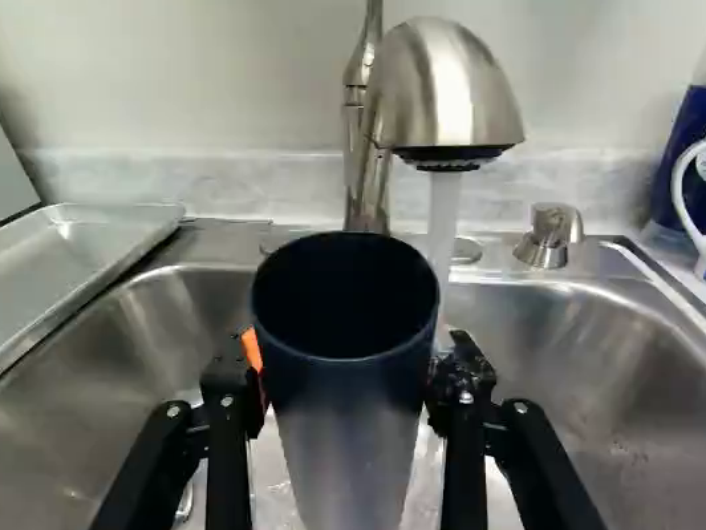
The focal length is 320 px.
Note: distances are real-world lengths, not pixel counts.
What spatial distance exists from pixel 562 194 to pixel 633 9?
0.637ft

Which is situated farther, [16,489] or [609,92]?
[609,92]

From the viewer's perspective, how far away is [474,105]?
110 millimetres

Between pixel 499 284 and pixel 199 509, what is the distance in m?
0.399

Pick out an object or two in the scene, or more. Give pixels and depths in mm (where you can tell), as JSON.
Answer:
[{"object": "sink", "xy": [596, 355], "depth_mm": 312}, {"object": "shallow metal tray", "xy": [39, 283], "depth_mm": 339}, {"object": "soap pump", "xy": [550, 234], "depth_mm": 331}, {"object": "cup", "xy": [341, 441]}, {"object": "faucet", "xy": [449, 90], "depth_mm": 112}]

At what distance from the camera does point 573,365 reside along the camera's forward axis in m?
0.327

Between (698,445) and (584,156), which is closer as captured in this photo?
(698,445)

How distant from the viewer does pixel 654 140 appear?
38.0 cm

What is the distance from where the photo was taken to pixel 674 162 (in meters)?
0.320

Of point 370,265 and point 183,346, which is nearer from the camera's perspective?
point 370,265

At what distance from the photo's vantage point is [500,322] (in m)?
0.339

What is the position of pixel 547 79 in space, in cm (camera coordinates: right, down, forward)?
(22.0, -21.1, 36.0)

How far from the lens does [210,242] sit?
40.5cm

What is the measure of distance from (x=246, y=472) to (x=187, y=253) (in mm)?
343

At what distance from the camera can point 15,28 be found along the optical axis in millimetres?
376

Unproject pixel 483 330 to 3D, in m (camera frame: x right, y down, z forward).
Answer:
(0.141, 0.071, 0.346)

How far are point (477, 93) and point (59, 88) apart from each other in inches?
22.57

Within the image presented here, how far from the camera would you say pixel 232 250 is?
38.8 centimetres
